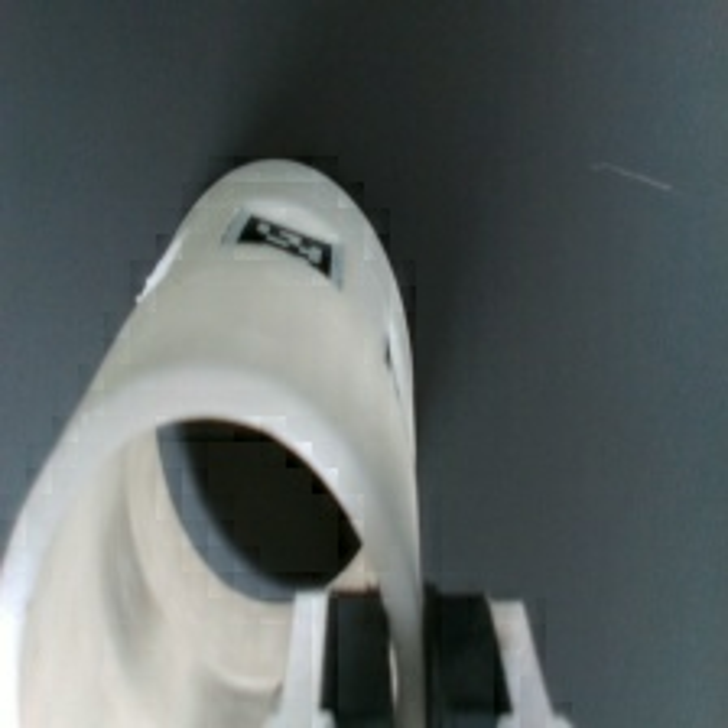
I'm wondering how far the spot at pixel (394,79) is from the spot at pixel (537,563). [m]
about 0.105 m
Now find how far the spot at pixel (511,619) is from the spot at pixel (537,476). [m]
about 0.088 m
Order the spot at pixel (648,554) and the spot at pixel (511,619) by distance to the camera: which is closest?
the spot at pixel (511,619)
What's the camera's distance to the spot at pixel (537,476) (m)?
about 0.176 m
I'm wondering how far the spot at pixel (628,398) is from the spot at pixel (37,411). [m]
about 0.201 m
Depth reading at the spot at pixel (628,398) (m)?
about 0.172 m
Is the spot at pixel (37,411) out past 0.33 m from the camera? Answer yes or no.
no
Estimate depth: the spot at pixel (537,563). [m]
about 0.180 m
